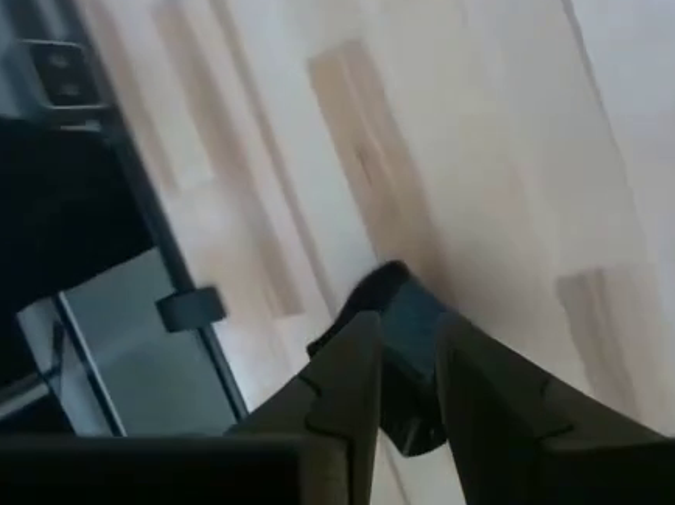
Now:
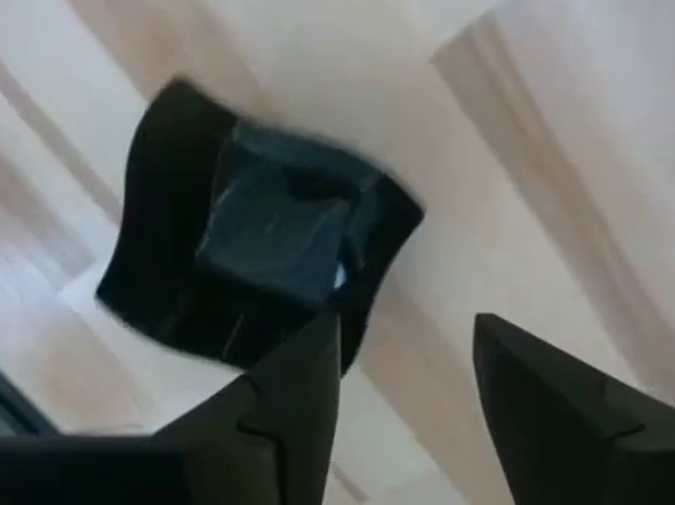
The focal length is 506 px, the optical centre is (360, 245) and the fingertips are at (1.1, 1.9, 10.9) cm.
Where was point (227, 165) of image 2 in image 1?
[396, 303]
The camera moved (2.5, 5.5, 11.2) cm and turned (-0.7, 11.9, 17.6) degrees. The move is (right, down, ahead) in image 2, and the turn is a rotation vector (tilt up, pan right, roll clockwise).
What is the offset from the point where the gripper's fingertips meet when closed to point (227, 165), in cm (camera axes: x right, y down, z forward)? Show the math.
Same point in image 1: (396, 303)
Lens distortion: small
Without the rotation = (396, 303) rotated by (0.7, -11.9, -17.6) degrees = (307, 299)
Parallax in y = 299 - 165 = 134 px
Pixels from centre = 299 - 245 = 54 px
Depth = (focal length × move down - pixels from centre × move ahead) / parallax = (506 × 5.5 - 54 × 11.2) / 134 = (2783 - 604.8) / 134 = 2178.2 / 134 = 16.3 cm
Right of the camera = (x - centre x) × depth / focal length = (227 - 360) × 16.3 / 506 = -4.3 cm
Down from the camera = (y - centre y) × depth / focal length = (165 - 245) × 16.3 / 506 = -2.6 cm
Offset = (right, down, depth) - fingertips = (-4.3, -2.6, 16.3) - (1.1, 1.9, 10.9) = (-5.4, -4.5, 5.4) cm
If I closed now, would that point be between the fingertips? no
